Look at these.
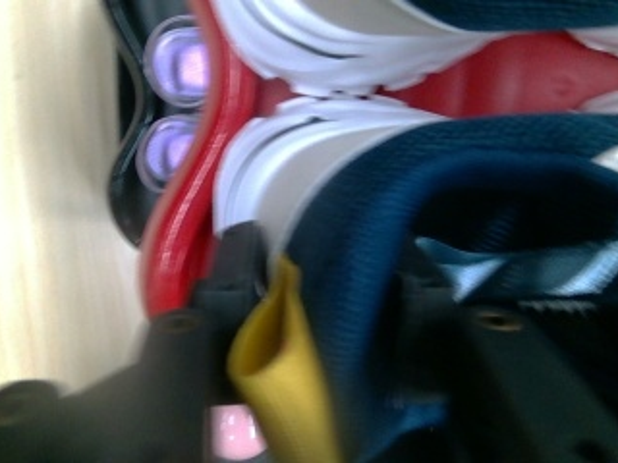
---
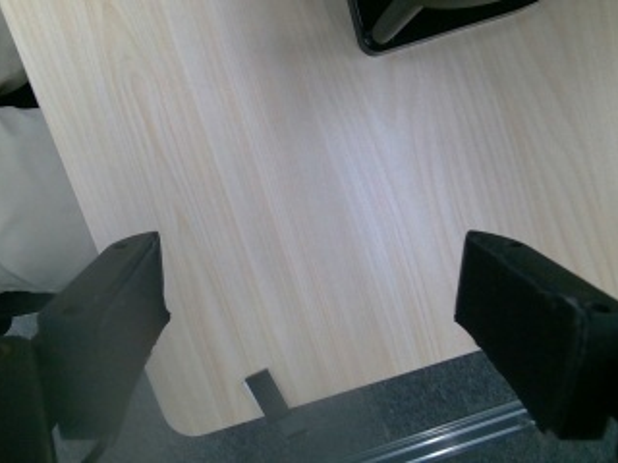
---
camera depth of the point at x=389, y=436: 109.9 cm
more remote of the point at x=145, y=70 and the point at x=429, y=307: the point at x=429, y=307
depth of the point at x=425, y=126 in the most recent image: 31.6 cm
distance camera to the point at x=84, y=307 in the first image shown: 43.8 cm
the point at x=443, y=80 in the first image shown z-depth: 15.4 cm
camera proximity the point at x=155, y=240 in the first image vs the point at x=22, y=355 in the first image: the point at x=155, y=240 in the first image
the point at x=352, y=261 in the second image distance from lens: 32.8 cm
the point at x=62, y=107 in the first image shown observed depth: 38.4 cm
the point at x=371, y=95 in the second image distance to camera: 30.8 cm
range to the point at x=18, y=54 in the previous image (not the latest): 35.8 cm
